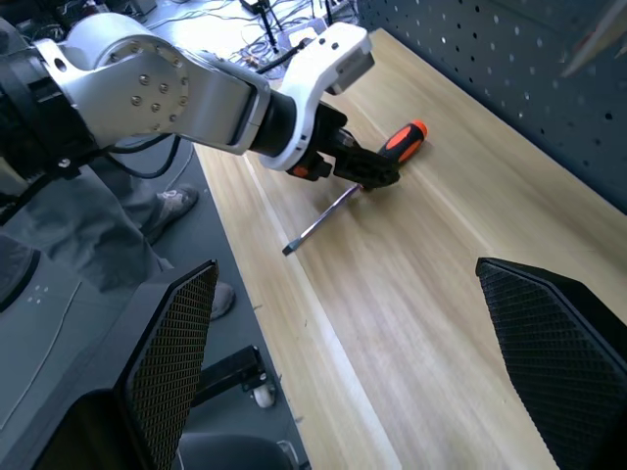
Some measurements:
**What's the range from the camera to the surface at (556, 279)?**
3.0 inches

**Find the difference in distance from the camera, the surface at (561, 262) versus the surface at (501, 289).**
7.5 inches

**Work out how far the surface at (20, 73) is from the camera's viewpoint.**
7.6 inches

**Which one is closer up, the surface at (209, 144) or the surface at (93, 225)?**
the surface at (209, 144)

**Roughly how far is the surface at (556, 279) from the surface at (20, 73) in the actual scene?**
9.7 inches

**Estimate the distance from the camera to the surface at (497, 454).**
9.2 inches

